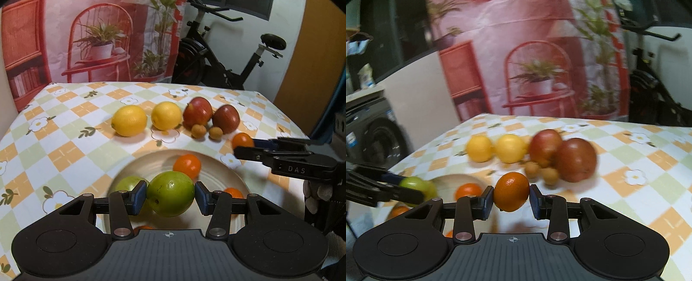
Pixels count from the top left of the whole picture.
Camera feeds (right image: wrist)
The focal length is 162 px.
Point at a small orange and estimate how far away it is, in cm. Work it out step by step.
Pixel: (511, 191)
Edge pixels: (507, 211), (515, 171)
Apparent span = sqrt((515 - 507)^2 + (211 - 171)^2) = 41 px
Real span ≈ 3.7 cm
Depth = focal length * real span / apparent span = 162 * 3.7 / 41 = 14.6 cm
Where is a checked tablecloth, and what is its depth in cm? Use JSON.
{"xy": [648, 164], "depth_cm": 20.1}
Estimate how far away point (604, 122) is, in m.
0.378
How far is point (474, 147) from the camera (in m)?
0.320
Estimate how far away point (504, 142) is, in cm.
29.3
